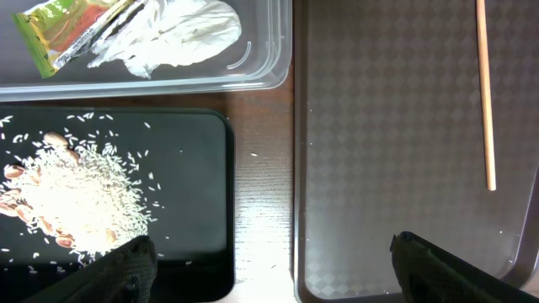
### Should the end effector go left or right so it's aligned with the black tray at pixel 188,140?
Easy: left.

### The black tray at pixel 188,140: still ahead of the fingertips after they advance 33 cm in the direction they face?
no

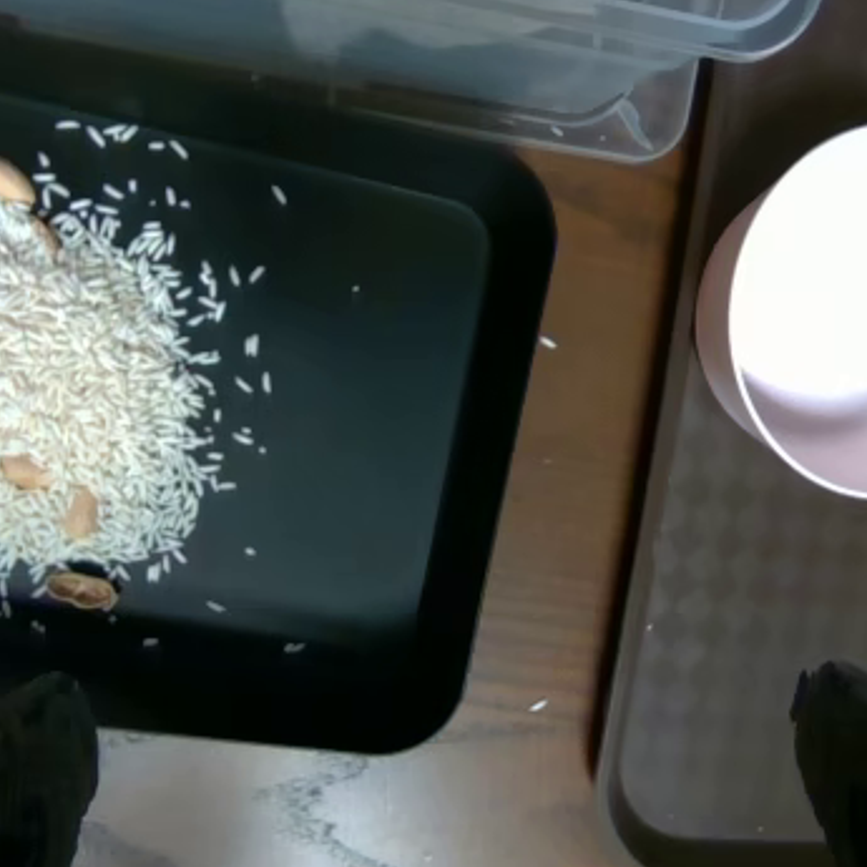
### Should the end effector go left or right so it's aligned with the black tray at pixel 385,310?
Easy: left.

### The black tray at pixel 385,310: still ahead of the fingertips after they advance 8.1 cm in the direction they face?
yes

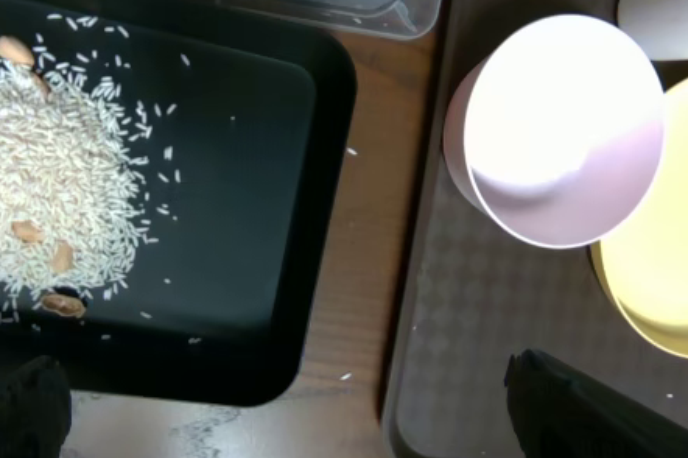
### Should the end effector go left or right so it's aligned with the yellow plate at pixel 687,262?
Easy: right.

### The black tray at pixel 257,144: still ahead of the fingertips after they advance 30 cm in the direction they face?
no

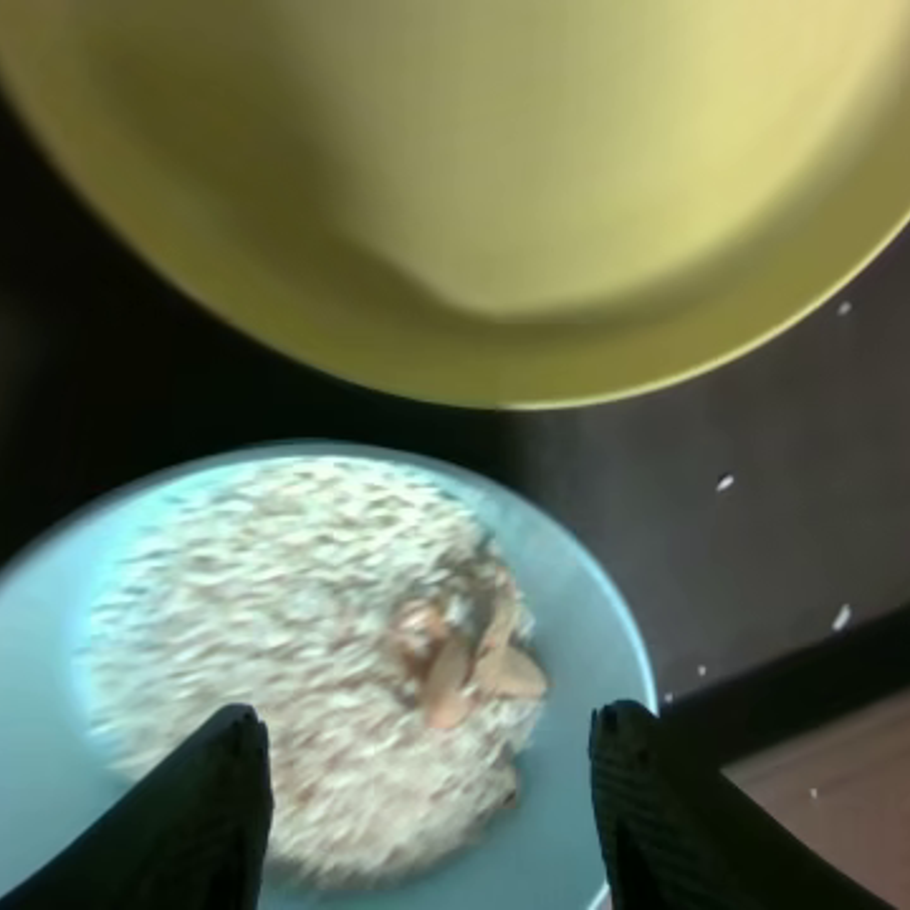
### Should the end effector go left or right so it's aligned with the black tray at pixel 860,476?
Easy: right.

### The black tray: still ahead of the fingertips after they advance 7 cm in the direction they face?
yes

